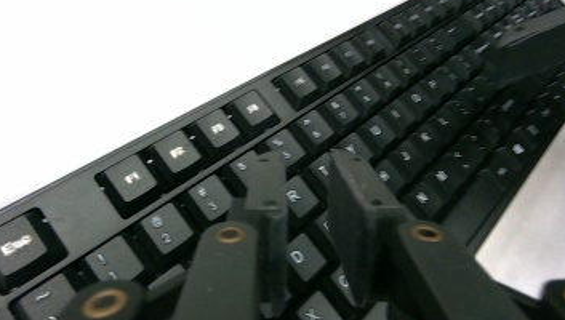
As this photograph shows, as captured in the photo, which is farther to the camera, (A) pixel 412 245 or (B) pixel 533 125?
(B) pixel 533 125

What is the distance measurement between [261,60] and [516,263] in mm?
177

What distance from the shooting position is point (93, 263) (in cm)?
10.7

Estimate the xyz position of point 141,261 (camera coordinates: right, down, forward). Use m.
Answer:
(-0.046, 0.033, 0.112)

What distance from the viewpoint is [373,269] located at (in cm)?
7.7

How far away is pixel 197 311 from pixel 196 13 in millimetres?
180

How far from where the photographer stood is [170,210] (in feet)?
0.397

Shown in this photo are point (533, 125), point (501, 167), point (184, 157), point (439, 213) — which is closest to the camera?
point (184, 157)

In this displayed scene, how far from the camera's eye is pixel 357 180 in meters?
0.088

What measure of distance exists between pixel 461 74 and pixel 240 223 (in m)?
0.190

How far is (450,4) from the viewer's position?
235 mm

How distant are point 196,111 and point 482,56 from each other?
189mm

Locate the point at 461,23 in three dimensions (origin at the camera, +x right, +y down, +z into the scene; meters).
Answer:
(0.120, -0.091, 0.231)

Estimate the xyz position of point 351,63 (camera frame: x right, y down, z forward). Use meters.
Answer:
(0.035, -0.050, 0.179)

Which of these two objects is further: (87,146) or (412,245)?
(87,146)

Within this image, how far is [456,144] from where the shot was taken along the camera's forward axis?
0.183 meters

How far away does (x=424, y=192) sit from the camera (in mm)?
162

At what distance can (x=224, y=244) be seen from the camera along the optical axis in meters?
0.066

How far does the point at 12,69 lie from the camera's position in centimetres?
14.6

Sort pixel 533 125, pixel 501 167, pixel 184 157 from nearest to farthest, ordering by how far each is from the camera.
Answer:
pixel 184 157 → pixel 501 167 → pixel 533 125

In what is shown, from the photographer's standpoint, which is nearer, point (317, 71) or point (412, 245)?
point (412, 245)

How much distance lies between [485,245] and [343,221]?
0.137 meters

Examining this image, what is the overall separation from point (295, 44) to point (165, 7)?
7.5cm
